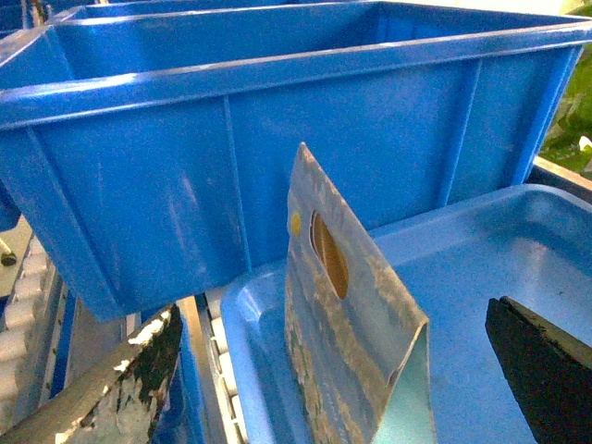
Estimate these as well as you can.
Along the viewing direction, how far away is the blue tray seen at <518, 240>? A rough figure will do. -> It's roughly 0.35 m from the lens.
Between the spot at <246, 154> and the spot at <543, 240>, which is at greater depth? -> That's the spot at <543, 240>.
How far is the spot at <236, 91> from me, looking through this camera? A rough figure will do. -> 0.21 m.
